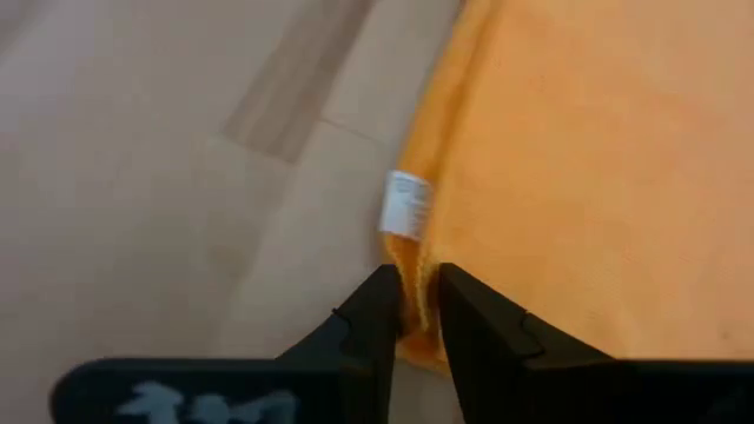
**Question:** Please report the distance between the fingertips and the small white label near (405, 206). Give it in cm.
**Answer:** 2.4 cm.

